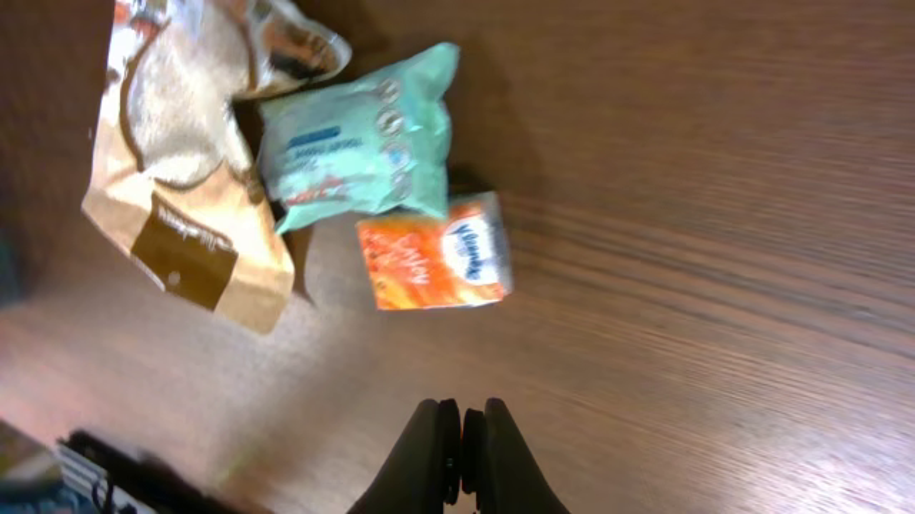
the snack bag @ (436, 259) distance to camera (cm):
23.4
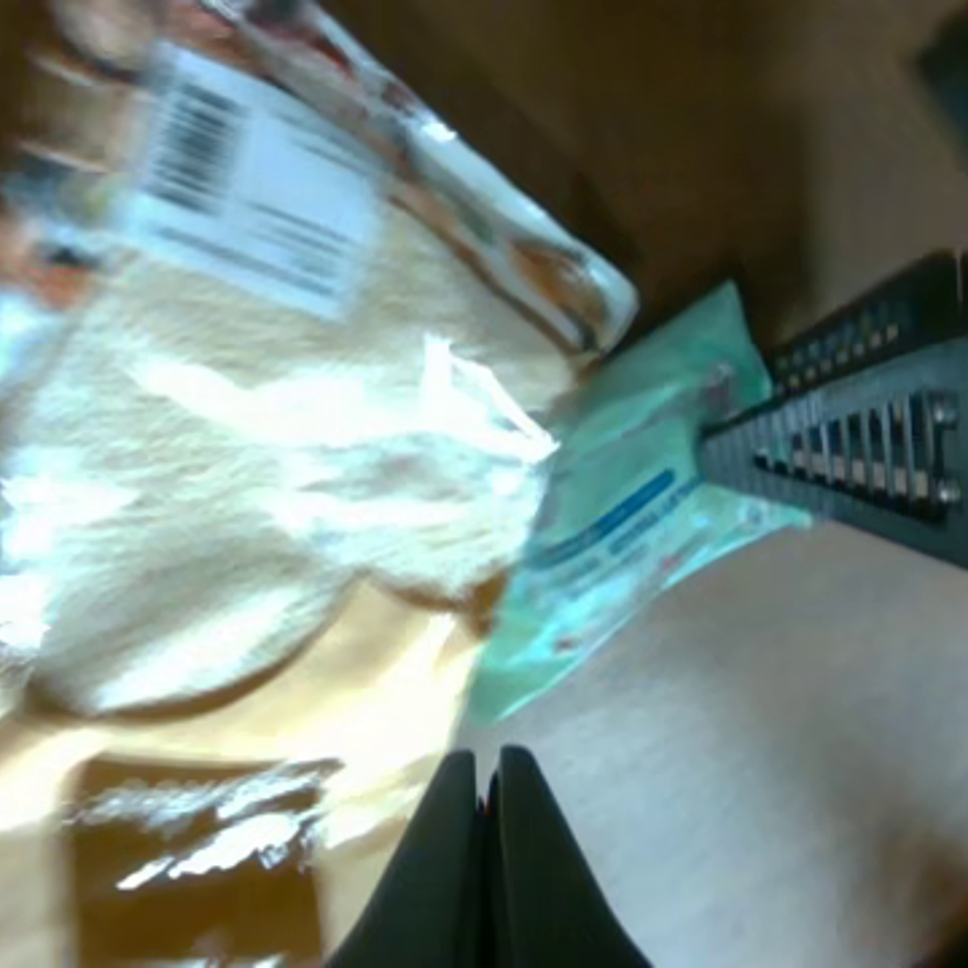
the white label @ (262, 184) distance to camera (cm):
16.9
